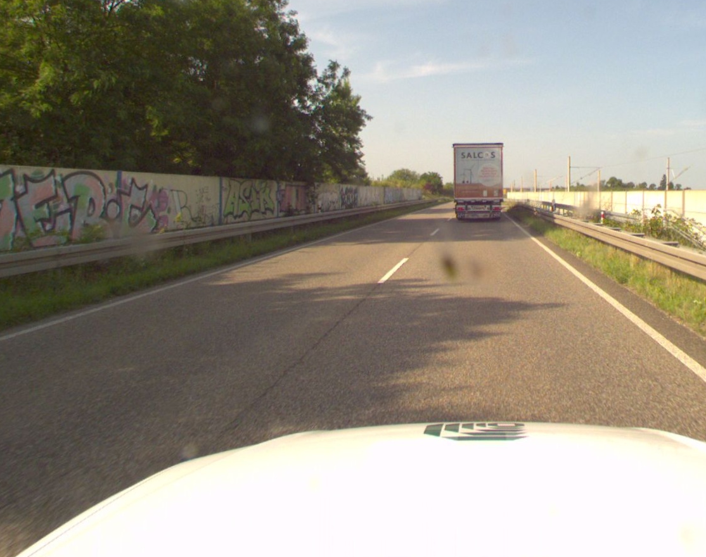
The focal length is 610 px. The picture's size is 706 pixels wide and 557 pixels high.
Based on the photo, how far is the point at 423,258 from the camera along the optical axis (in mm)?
14282

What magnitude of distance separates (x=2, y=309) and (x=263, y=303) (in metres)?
2.99

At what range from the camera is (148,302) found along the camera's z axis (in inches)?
375

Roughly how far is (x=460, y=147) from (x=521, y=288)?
71.8 ft

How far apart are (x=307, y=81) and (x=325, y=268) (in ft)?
63.0

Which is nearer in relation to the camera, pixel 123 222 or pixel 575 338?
pixel 575 338

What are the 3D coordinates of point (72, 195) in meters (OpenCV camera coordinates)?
(-5.94, -1.89, 14.71)

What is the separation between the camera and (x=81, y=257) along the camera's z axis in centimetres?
1098

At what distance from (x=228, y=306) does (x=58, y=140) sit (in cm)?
1180

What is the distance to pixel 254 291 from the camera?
10228mm

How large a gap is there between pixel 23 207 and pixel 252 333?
27.3 feet

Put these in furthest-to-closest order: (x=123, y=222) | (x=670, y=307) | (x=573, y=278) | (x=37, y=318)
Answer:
(x=123, y=222) > (x=573, y=278) > (x=37, y=318) > (x=670, y=307)

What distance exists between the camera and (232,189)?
23.0 m

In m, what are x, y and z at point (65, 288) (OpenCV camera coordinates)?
(-4.01, 0.08, 9.92)

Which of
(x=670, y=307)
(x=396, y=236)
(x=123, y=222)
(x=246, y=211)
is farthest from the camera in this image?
(x=246, y=211)

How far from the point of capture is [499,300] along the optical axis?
8441mm

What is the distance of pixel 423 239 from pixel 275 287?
33.4 feet

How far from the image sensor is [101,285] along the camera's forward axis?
10451mm

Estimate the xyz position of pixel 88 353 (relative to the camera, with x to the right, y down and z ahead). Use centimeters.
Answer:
(-242, 66, 658)

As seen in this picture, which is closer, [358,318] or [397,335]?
[397,335]

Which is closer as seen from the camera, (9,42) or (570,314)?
(570,314)

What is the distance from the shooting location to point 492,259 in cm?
1376

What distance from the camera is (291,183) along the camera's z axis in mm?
29591
